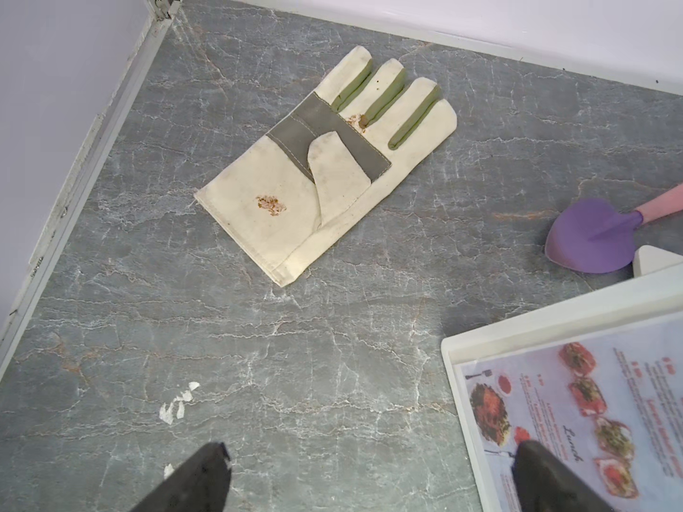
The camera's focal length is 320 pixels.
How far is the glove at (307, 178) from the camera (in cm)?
33.4
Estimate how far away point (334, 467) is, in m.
0.263
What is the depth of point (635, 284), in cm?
13.5
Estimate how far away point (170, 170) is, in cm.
32.9
